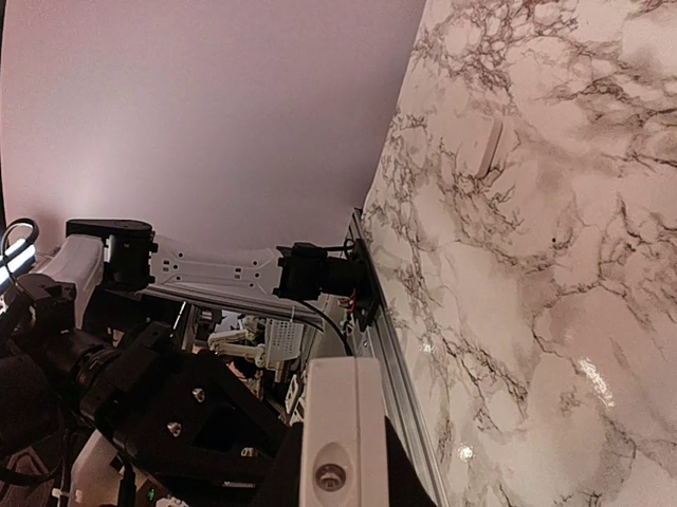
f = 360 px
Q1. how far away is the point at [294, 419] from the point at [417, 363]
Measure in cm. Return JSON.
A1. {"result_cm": 61.1}

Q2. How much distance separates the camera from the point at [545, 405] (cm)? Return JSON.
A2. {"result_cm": 17.7}

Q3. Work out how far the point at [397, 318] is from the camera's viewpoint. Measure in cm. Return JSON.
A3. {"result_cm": 43.7}

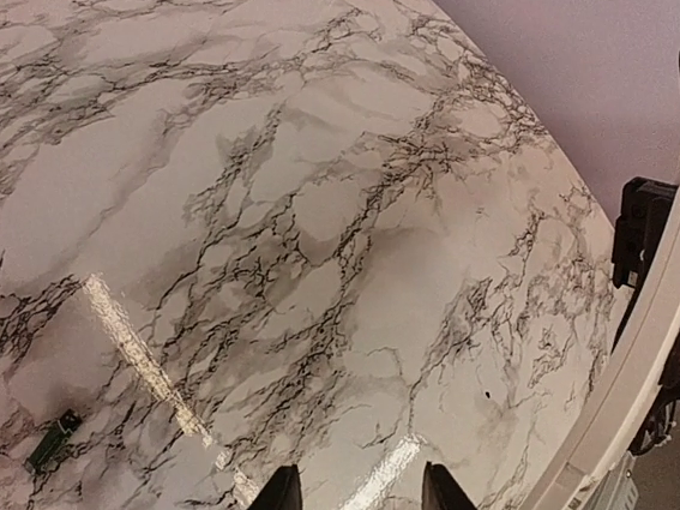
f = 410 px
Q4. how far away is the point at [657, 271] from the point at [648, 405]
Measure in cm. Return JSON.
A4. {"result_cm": 4.6}

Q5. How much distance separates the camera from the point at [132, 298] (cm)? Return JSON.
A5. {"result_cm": 20.9}

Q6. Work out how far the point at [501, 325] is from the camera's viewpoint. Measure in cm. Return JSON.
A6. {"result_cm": 32.0}

